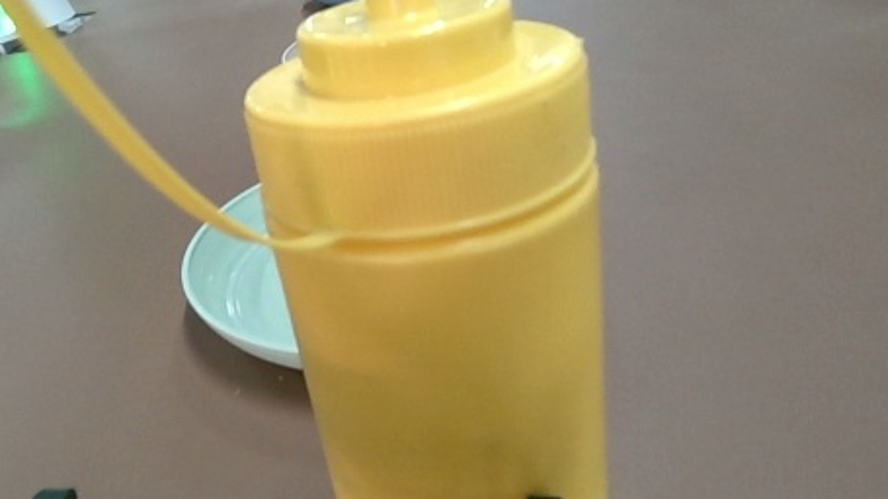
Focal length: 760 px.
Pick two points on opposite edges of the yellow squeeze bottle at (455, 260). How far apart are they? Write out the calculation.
Actual size ≈ 5.3 cm
Edges: (281, 277), (598, 247)
Apparent size = √((598 − 281)² + (277 − 247)²) = 318 px
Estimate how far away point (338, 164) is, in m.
0.110
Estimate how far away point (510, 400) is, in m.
0.127
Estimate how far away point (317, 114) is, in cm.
11.0
